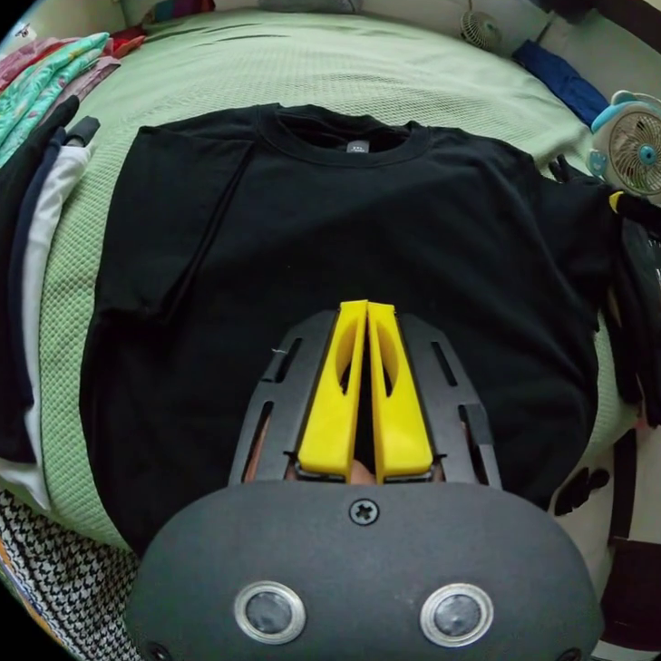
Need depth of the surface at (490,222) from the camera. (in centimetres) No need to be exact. 23 cm
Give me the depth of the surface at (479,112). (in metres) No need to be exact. 0.32 m
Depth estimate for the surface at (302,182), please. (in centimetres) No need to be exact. 23 cm
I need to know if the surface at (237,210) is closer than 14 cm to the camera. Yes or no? No
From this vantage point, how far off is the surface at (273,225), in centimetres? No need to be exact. 21 cm
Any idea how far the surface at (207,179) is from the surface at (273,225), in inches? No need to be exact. 4 in
